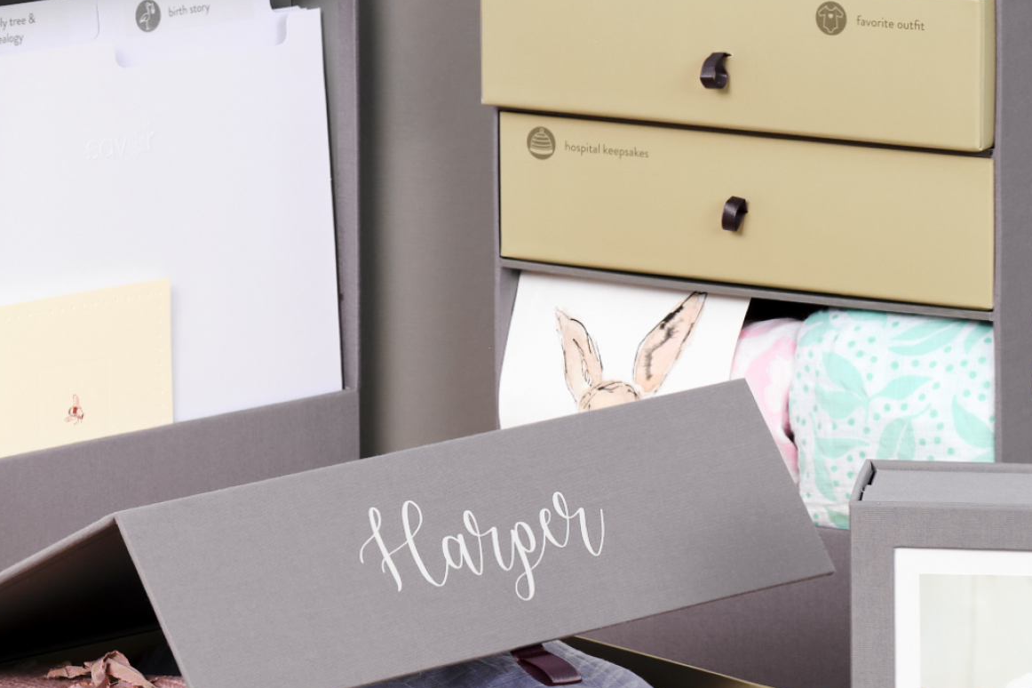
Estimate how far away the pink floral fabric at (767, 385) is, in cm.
316.6
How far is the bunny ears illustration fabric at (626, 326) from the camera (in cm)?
322.2
